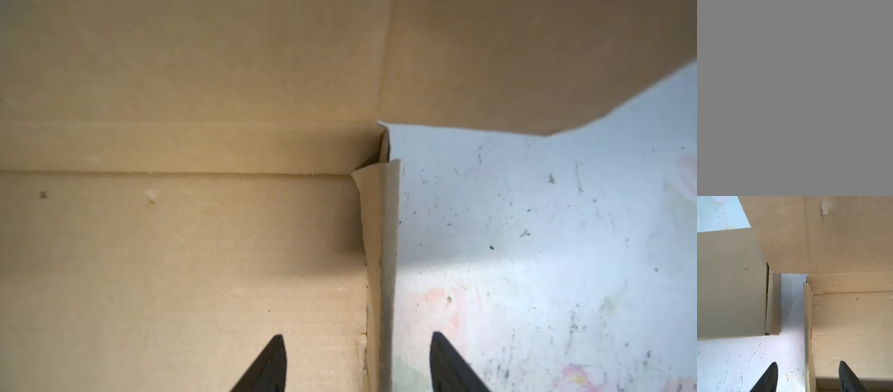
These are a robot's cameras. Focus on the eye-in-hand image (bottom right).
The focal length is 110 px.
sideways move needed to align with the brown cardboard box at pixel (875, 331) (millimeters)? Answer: 121 millimetres right
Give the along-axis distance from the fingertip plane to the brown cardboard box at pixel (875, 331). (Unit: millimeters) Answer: approximately 87 millimetres
